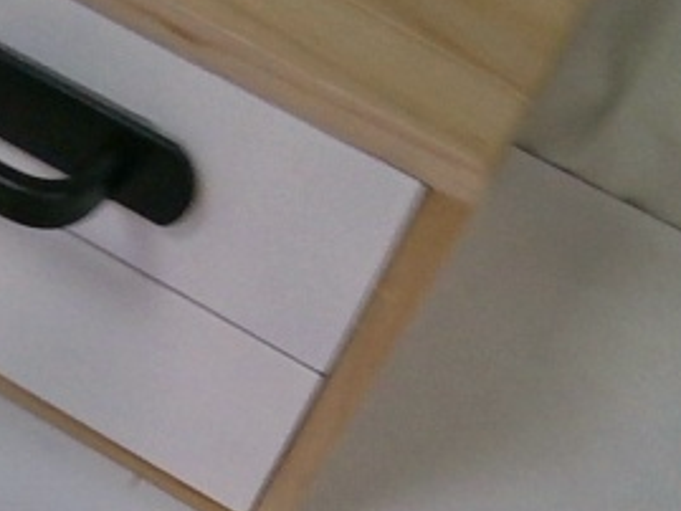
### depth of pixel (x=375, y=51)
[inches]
9.8 in

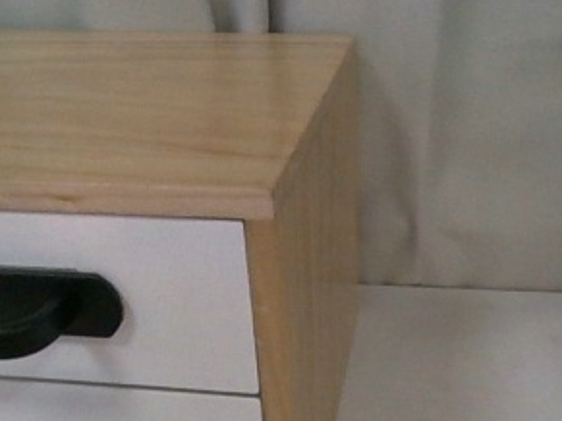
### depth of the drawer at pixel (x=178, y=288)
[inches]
11.9 in

